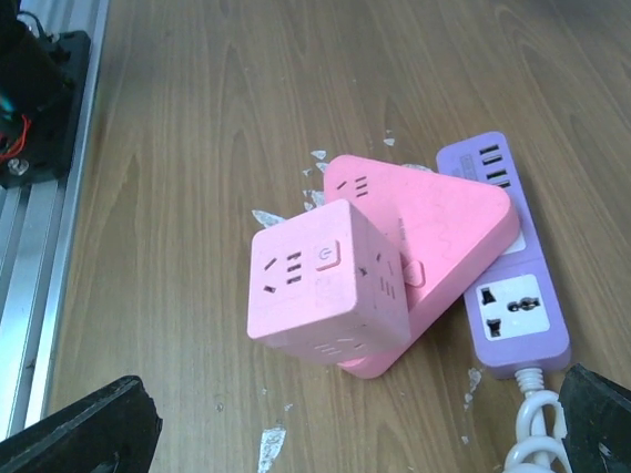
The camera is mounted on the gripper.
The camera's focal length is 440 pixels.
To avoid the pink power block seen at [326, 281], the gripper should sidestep right.
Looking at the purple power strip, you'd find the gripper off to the left in this shot.
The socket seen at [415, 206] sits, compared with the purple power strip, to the left in the photo.
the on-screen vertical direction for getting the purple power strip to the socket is up
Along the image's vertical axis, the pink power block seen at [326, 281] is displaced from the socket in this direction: down.
